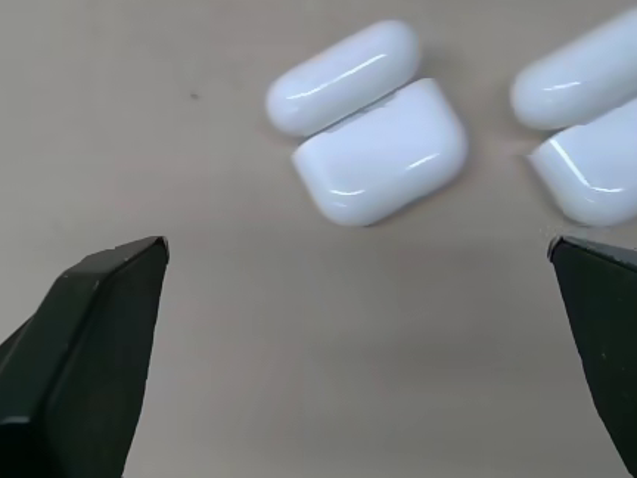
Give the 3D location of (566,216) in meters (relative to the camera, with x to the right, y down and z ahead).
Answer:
(0.070, -0.007, 0.166)

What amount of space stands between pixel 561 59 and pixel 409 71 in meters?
0.041

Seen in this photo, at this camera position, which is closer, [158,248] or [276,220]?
[158,248]

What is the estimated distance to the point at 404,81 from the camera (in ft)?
0.567

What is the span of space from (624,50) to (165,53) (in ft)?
0.474

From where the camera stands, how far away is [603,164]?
6.21 inches

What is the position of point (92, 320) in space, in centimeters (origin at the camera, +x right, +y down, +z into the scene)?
(-2.7, 1.0, 6.8)

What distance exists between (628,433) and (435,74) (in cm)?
12.9

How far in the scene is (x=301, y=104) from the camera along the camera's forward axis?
0.172 meters

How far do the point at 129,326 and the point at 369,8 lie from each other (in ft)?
0.489

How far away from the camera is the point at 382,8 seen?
0.626ft

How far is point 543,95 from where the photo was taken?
15.6 centimetres

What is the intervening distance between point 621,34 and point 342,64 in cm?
7.5

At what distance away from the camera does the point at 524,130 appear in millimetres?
174

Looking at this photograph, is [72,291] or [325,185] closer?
[72,291]

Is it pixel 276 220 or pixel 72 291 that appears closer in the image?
pixel 72 291

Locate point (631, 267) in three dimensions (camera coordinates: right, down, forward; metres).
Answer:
(0.044, 0.004, 0.082)

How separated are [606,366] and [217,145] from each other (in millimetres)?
139

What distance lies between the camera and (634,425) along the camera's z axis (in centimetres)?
8.0

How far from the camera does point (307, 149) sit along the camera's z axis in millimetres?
174

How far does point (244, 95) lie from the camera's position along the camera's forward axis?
0.194 metres
